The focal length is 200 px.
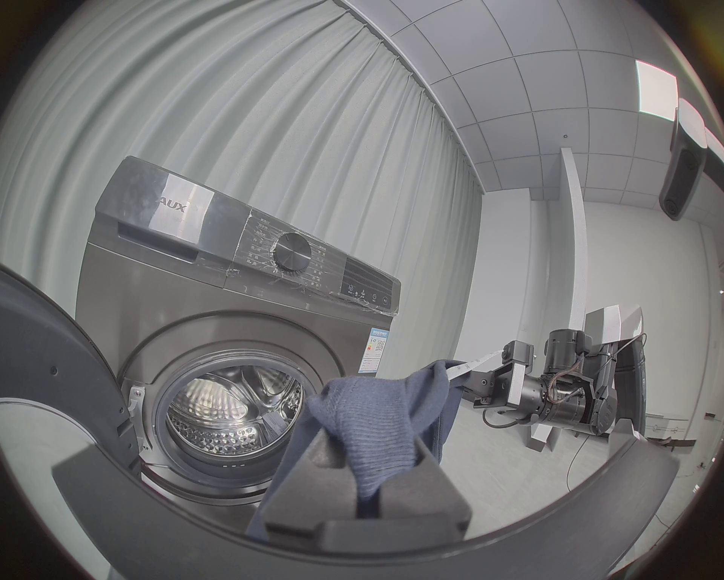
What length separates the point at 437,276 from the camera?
1.72 m

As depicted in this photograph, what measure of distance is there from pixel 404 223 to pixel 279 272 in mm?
1205

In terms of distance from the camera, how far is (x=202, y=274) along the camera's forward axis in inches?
8.41

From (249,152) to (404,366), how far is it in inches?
67.39

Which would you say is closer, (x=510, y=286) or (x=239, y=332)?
(x=239, y=332)

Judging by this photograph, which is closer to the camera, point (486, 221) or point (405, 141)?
point (405, 141)

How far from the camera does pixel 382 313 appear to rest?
0.44 meters

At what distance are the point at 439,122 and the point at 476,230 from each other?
4.871 feet

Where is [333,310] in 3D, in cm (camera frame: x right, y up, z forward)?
(-5.2, -4.0, 35.7)

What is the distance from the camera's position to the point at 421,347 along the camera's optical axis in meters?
1.68

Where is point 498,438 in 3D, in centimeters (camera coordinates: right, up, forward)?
(113.5, -123.7, 115.8)

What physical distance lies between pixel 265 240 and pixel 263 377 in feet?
1.67

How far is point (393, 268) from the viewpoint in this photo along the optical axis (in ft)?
4.24

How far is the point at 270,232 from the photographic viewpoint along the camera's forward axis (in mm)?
271

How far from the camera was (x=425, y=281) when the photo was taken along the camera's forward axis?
158.5 cm

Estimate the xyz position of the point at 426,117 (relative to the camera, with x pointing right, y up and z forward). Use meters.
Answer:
(0.632, 1.669, 1.454)

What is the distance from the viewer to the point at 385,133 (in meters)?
1.13

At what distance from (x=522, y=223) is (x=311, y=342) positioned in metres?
3.02

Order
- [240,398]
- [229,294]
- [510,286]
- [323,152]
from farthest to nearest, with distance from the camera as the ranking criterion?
[510,286] > [323,152] > [240,398] > [229,294]

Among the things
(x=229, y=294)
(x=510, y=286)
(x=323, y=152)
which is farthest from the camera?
(x=510, y=286)

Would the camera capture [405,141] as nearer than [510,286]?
Yes

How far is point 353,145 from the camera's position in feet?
3.21

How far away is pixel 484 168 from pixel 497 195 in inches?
19.98
